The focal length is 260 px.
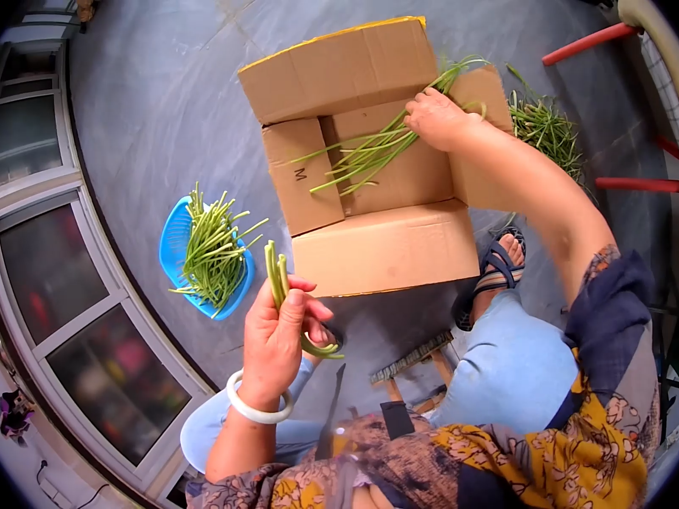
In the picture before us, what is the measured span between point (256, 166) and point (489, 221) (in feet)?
1.778

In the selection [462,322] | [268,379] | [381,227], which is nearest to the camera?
[268,379]

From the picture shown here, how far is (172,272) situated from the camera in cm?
62.7

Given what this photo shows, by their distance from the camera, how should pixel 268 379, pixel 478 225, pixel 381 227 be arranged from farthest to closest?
pixel 478 225 > pixel 381 227 > pixel 268 379

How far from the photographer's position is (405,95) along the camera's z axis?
38.7 centimetres

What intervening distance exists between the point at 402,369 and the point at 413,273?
0.356m

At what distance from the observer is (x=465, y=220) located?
0.414 metres

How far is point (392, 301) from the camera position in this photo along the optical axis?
0.614m

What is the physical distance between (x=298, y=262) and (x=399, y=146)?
303mm

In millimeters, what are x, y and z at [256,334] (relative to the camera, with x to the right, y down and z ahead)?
(-77, 74, 225)

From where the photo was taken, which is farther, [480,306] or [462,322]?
[462,322]

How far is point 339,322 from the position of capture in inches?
26.11

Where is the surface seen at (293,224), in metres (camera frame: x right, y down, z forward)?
(-0.089, -0.056, 0.491)

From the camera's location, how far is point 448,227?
0.419 m

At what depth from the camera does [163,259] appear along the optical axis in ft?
1.984

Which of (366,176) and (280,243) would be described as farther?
(280,243)

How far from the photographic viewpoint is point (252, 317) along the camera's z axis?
0.233 meters

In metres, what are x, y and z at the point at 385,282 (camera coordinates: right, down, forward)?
(0.079, 0.047, 0.439)

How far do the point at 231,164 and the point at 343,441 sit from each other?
0.615 meters

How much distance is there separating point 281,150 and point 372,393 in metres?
0.709

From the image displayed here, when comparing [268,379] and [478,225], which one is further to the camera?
[478,225]

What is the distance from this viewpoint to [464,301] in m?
0.562

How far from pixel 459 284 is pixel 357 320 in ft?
0.892
